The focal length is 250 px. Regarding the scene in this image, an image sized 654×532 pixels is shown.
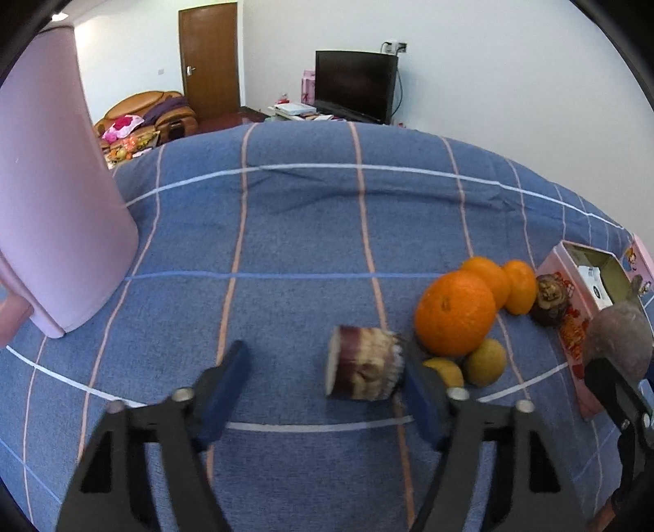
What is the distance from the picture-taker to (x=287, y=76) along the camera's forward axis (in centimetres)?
193.2

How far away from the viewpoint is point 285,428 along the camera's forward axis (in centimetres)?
9.8

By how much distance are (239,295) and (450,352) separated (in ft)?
0.39

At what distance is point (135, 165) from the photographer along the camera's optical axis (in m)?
0.18

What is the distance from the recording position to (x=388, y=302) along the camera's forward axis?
0.15m

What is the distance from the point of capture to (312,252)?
6.58 inches

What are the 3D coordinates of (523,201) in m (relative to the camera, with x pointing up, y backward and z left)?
(0.081, -0.186, -0.211)

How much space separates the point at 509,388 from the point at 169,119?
3186 mm

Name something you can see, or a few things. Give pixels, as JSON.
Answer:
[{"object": "dark brown knobbly fruit", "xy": [550, 301]}]

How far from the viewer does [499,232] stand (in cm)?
18.3

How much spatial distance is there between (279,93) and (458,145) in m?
2.84

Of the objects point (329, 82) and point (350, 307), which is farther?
point (329, 82)

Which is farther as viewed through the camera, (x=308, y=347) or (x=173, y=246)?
(x=173, y=246)

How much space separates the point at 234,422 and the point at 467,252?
0.649 feet

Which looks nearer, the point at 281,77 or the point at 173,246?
the point at 173,246

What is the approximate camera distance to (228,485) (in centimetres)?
7.7

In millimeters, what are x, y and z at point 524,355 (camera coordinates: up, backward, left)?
(-51, -123, -140)

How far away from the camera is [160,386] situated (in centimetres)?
10.3
